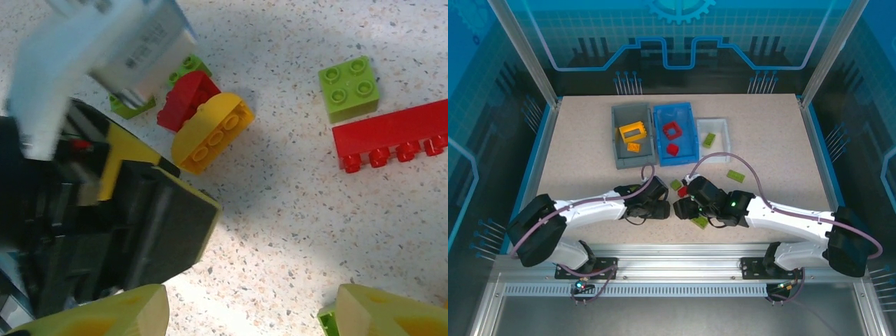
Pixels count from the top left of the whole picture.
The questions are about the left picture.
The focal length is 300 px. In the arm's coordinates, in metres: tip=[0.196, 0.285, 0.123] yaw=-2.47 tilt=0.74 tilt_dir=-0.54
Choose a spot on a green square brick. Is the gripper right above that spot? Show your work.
Green square brick: pixel (350, 86)
Where the gripper would land: (303, 276)
Gap right in the picture ≈ 0.039 m
Gap up in the picture ≈ 0.118 m
Picture right, in the arm's axes = (cos(yaw), sin(yaw)) = (cos(-2.47), sin(-2.47)) = (-0.783, -0.622)
Picture up, in the arm's axes = (-sin(yaw), cos(yaw)) = (0.622, -0.783)
Move = gap right · picture right + gap up · picture up = 0.039 · (-0.783, -0.622) + 0.118 · (0.622, -0.783) = (0.043, -0.117) m
Target = tip + move = (0.196, 0.285) + (0.043, -0.117) = (0.239, 0.168) m
Length of the move = √(0.043² + (-0.117)²) = 0.125 m
Lined up (within 0.02 m)? 0.125 ≥ 0.02, so no
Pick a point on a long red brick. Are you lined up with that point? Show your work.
Long red brick: pixel (396, 134)
Where the gripper would land: (303, 276)
Gap right in the picture ≈ 0.059 m
Gap up in the picture ≈ 0.078 m
Picture right, in the arm's axes = (cos(yaw), sin(yaw)) = (cos(-2.47), sin(-2.47)) = (-0.783, -0.622)
Picture up, in the arm's axes = (-sin(yaw), cos(yaw)) = (0.622, -0.783)
Move = gap right · picture right + gap up · picture up = 0.059 · (-0.783, -0.622) + 0.078 · (0.622, -0.783) = (0.002, -0.098) m
Target = tip + move = (0.196, 0.285) + (0.002, -0.098) = (0.198, 0.187) m
Length of the move = √(0.002² + (-0.098)²) = 0.098 m
Lined up (within 0.02 m)? 0.098 ≥ 0.02, so no
